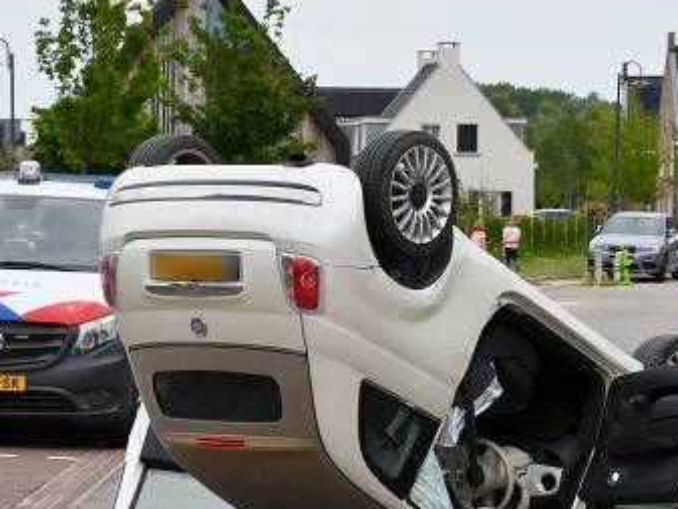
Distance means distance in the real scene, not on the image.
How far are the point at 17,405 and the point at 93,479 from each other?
174cm

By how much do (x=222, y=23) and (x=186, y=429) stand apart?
3504cm

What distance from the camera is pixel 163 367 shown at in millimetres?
9061

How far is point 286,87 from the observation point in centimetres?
4267

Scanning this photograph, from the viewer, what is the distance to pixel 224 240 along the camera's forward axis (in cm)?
873

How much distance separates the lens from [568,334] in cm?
1008

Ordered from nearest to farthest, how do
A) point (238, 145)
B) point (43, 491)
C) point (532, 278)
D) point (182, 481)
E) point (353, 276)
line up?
point (353, 276) → point (182, 481) → point (43, 491) → point (238, 145) → point (532, 278)

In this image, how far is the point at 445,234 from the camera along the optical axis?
30.1 ft

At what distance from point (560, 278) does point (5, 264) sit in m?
40.9

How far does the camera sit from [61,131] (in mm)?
37811

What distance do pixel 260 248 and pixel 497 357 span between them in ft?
5.56

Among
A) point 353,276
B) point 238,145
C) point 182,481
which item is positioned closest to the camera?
point 353,276

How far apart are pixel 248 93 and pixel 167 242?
33.3 meters

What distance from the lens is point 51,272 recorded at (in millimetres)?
16211

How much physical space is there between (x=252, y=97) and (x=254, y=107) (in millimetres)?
189

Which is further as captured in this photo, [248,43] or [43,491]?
[248,43]

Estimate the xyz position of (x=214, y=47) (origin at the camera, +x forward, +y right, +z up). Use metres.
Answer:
(42.66, -2.33, 3.88)

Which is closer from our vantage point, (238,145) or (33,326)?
(33,326)

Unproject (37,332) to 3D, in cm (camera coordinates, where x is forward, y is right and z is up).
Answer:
(1538, -203, -53)

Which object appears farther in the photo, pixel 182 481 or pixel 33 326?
pixel 33 326

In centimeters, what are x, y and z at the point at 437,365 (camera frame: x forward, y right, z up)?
(925, 40, -45)

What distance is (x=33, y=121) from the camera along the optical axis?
51467mm

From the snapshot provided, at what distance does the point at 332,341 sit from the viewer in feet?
28.8
